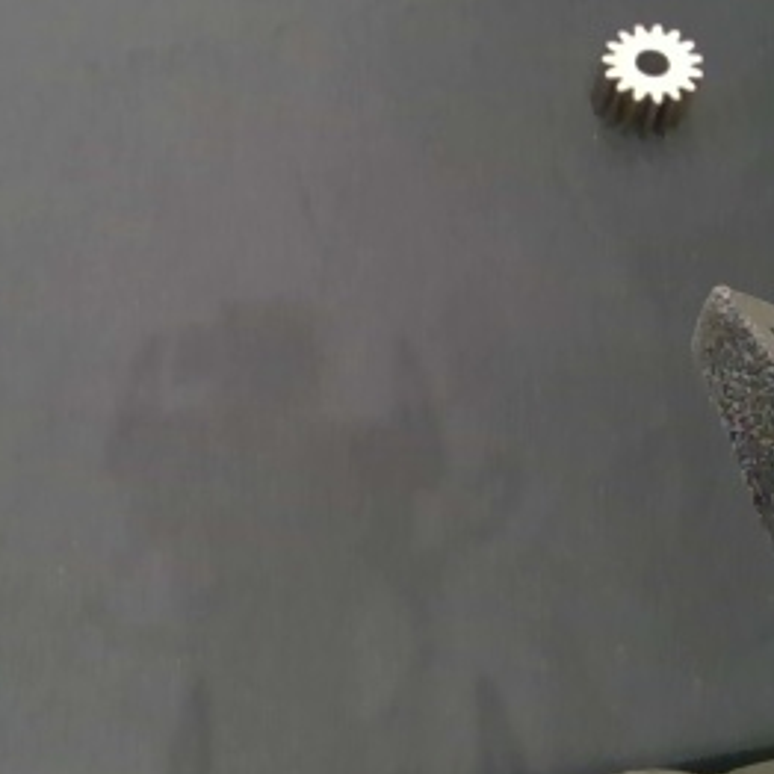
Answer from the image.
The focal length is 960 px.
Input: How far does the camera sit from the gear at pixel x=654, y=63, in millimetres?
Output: approximately 425 millimetres
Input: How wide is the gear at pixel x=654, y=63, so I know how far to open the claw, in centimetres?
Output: approximately 4.1 centimetres
